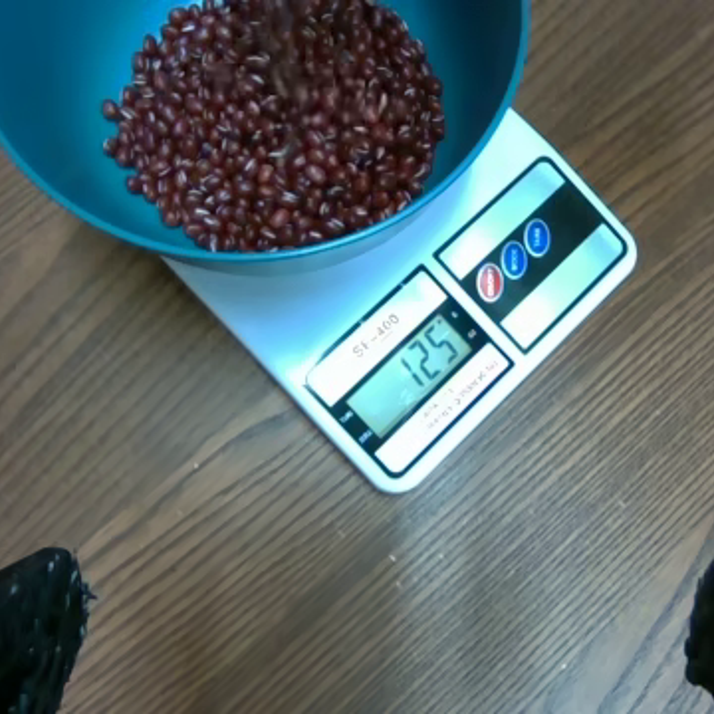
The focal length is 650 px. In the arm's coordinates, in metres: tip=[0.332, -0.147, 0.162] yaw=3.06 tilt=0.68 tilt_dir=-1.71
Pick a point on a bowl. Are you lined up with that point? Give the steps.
Bowl: at (46, 48)
Going straight down, the gripper lands at: (374, 534)
Offset right in the image ≈ -0.115 m
Offset up in the image ≈ 0.159 m
Image right, in the arm's axes = (cos(yaw), sin(yaw)) = (cos(3.06), sin(3.06)) = (-0.997, 0.082)
Image up, in the arm's axes = (-sin(yaw), cos(yaw)) = (-0.082, -0.997)
Move = offset right · image right + offset up · image up = -0.115 · (-0.997, 0.082) + 0.159 · (-0.082, -0.997) = (0.102, -0.168) m
New position = tip + move = (0.332, -0.147) + (0.102, -0.168) = (0.434, -0.315) m
Length of the move = √(0.102² + (-0.168)²) = 0.197 m
Lined up (within 0.02 m)? 0.197 ≥ 0.02, so no
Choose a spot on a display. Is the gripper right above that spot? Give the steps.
Display: at (421, 365)
Going straight down, the gripper lands at: (374, 534)
Offset right in the image ≈ 0.017 m
Offset up in the image ≈ 0.067 m
Image right, in the arm's axes = (cos(yaw), sin(yaw)) = (cos(3.06), sin(3.06)) = (-0.997, 0.082)
Image up, in the arm's axes = (-sin(yaw), cos(yaw)) = (-0.082, -0.997)
Move = offset right · image right + offset up · image up = 0.017 · (-0.997, 0.082) + 0.067 · (-0.082, -0.997) = (-0.022, -0.065) m
New position = tip + move = (0.332, -0.147) + (-0.022, -0.065) = (0.310, -0.212) m
Length of the move = √((-0.022)² + (-0.065)²) = 0.069 m
Lined up (within 0.02 m)? 0.069 ≥ 0.02, so no
